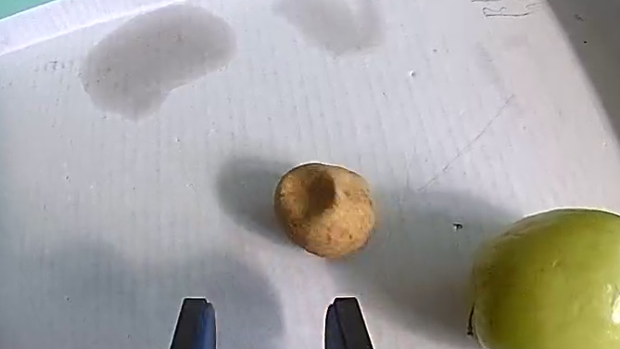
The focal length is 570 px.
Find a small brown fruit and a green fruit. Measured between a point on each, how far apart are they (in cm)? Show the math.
Small brown fruit: pixel (324, 203), depth ≈ 14.1 cm
Green fruit: pixel (572, 291), depth ≈ 10.0 cm
Gap across the image ≈ 4.9 cm
Depth gap = 14.1 − 10.0 = 4.1 cm
Distance = √(gap across the image² + depth gap²) = √(4.9² + 4.1²) = 6.4 cm
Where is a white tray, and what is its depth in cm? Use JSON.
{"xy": [82, 161], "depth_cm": 18.9}
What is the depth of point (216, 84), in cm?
19.3
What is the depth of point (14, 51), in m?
0.226
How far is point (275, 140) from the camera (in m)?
0.176
